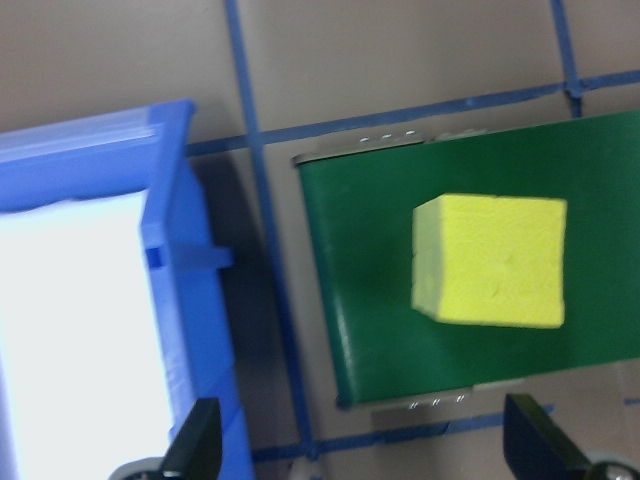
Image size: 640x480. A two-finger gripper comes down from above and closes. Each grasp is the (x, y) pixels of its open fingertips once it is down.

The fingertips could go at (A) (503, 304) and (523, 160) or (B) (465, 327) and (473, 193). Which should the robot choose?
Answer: B

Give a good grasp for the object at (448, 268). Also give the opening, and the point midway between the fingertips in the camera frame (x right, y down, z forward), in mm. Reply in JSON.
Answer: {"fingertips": [[465, 332], [495, 188]], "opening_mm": 82, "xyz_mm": [87, 11, 257]}

